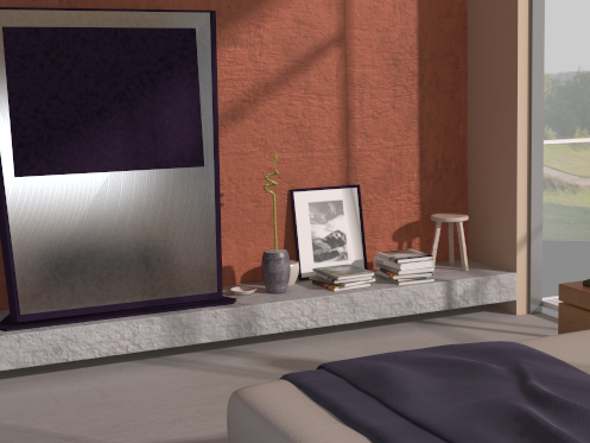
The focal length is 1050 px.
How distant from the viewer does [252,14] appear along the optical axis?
20.4 ft

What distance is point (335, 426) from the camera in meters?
2.91

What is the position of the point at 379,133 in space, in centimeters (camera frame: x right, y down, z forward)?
(53, -55, 661)

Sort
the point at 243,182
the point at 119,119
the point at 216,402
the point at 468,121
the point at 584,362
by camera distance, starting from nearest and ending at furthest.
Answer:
the point at 584,362
the point at 216,402
the point at 119,119
the point at 243,182
the point at 468,121

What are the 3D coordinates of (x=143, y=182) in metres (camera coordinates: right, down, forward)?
(-0.79, -0.20, 5.63)

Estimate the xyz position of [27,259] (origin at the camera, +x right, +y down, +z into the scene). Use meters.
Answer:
(-1.32, 0.19, 5.44)

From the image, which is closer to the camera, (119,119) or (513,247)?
(119,119)

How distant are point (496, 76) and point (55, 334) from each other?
3.04 metres

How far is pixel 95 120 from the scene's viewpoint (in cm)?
552

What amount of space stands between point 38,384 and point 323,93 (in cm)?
238

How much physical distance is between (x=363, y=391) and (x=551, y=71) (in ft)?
67.0

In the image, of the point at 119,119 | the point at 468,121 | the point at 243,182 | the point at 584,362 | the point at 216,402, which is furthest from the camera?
the point at 468,121

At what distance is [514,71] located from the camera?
629 centimetres

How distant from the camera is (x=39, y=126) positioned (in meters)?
5.42

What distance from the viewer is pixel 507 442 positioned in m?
2.62

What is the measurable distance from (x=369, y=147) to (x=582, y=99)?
16968 millimetres

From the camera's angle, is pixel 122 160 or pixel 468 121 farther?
pixel 468 121

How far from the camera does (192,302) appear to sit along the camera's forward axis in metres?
5.82

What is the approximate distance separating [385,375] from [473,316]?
3.40 m

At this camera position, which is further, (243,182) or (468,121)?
(468,121)

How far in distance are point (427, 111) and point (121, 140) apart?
82.8 inches

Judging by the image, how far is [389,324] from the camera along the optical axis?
20.9ft

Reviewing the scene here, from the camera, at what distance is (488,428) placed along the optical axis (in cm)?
274
